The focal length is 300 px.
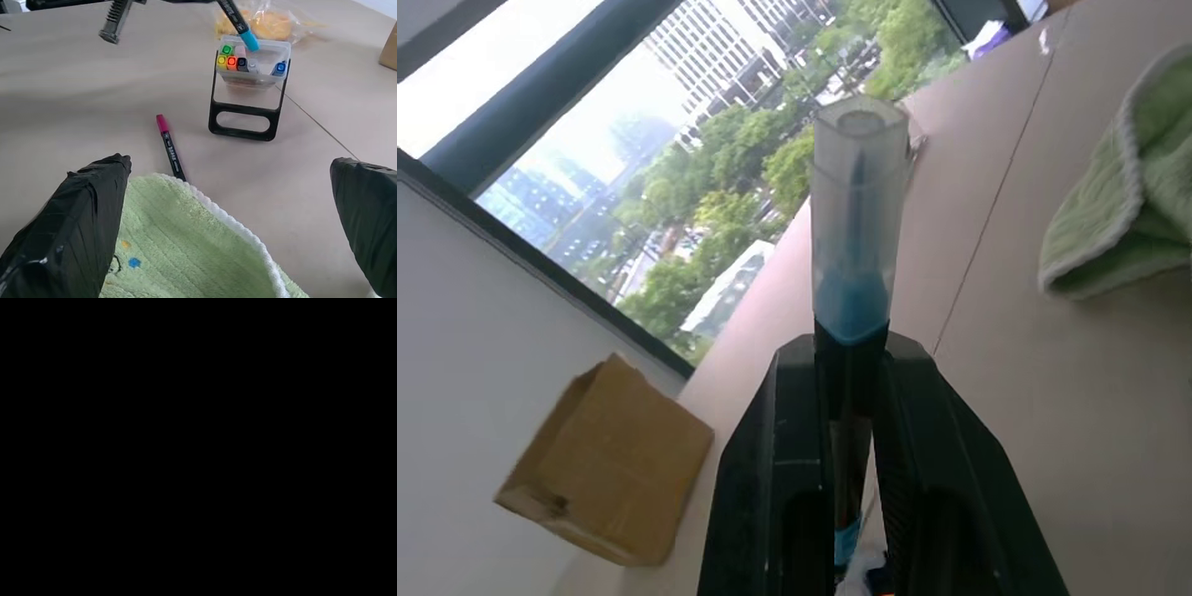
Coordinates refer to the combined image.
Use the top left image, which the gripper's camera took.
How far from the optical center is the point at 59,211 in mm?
63

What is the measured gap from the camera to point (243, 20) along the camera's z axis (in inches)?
9.99

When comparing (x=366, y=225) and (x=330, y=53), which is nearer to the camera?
(x=366, y=225)

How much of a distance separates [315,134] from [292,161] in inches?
2.35

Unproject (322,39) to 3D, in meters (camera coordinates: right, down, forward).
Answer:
(0.232, -0.205, 0.553)

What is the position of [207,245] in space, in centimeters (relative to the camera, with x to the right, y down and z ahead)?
(0.8, 8.2, 25.5)

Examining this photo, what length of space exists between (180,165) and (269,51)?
0.505 feet

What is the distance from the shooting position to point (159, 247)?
25.5 centimetres

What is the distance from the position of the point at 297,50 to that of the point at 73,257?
54.1 centimetres

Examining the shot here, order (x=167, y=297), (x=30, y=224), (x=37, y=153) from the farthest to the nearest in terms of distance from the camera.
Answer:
(x=37, y=153), (x=167, y=297), (x=30, y=224)

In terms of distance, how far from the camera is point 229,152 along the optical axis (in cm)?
34.0

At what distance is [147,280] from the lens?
22.6 cm

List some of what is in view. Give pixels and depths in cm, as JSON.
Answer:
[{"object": "magenta-capped pen", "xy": [171, 147], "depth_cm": 33.0}]

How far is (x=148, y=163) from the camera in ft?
1.063

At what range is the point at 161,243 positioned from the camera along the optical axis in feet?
0.848

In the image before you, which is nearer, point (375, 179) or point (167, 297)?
point (375, 179)

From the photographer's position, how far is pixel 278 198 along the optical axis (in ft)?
0.981

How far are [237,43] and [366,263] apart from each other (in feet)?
0.884
